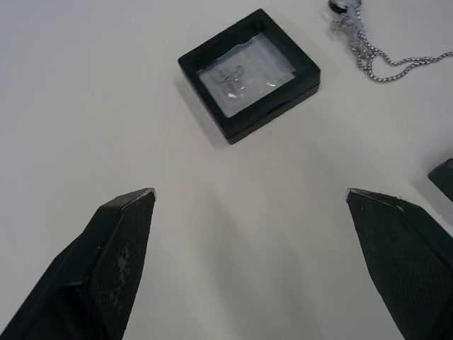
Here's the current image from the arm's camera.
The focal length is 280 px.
The span of the box from edge to edge is 69 millimetres.
The distance between the lens and the box is 194 millimetres.
